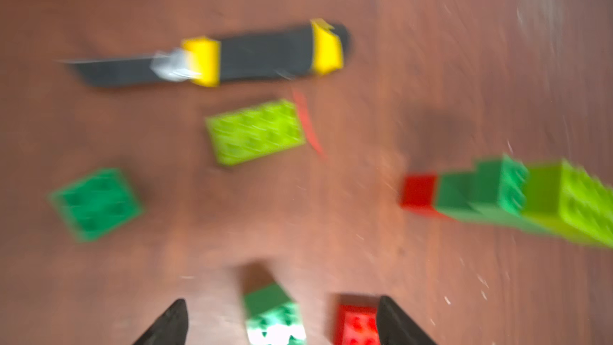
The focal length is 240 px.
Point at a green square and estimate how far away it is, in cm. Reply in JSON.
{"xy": [275, 325], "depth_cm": 15.1}
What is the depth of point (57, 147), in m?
0.152
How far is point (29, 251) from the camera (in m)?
0.145
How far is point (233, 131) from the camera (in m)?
0.169
